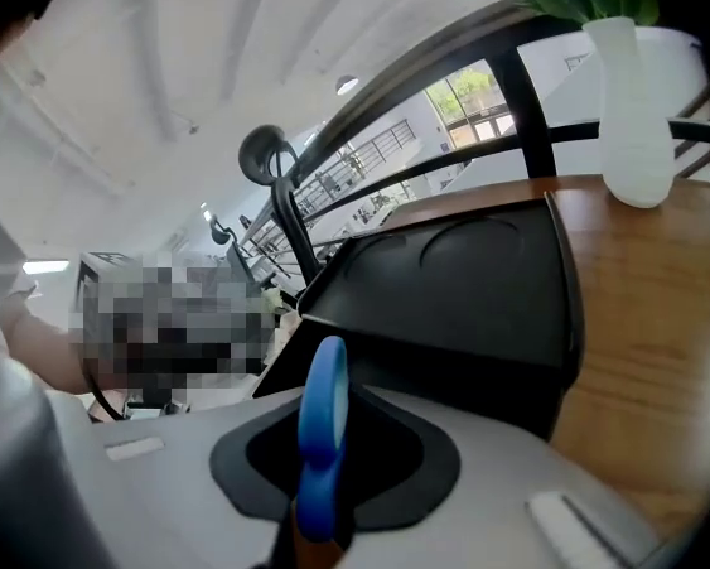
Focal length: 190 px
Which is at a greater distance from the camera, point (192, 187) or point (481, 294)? point (192, 187)
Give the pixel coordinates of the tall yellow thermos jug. Not found
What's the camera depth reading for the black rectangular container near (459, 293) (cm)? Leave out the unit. 12.0
